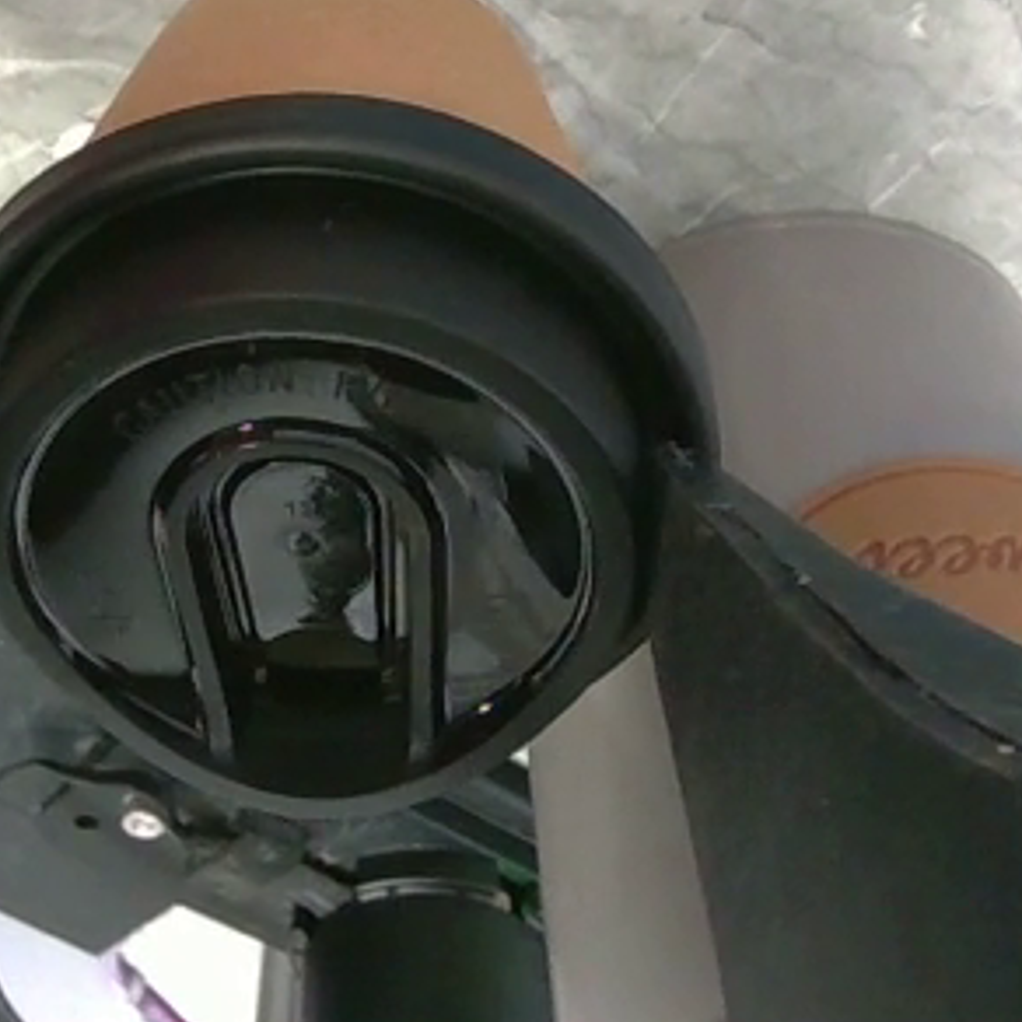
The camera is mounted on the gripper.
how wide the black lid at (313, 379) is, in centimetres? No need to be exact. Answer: Approx. 8 centimetres
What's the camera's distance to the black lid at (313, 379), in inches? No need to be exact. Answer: Approx. 5 inches
